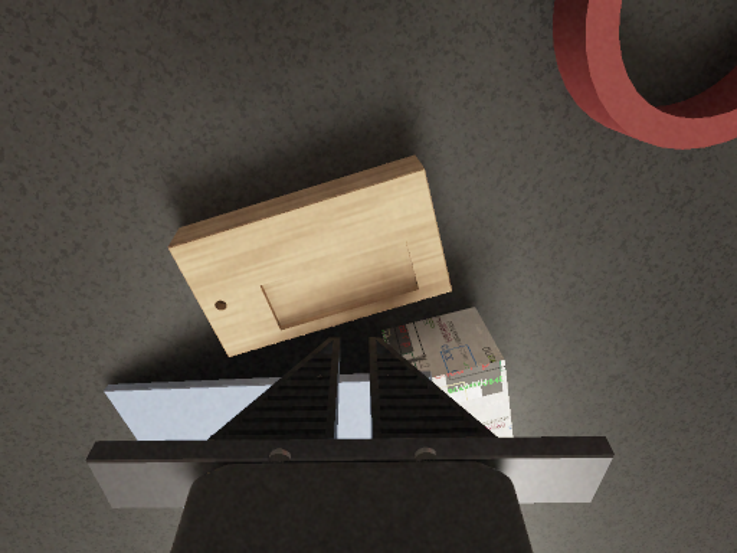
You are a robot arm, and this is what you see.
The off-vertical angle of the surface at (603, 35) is 90 degrees.
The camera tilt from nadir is 30 degrees.
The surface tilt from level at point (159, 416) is 17 degrees.
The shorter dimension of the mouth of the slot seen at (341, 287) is 0.9 inches.
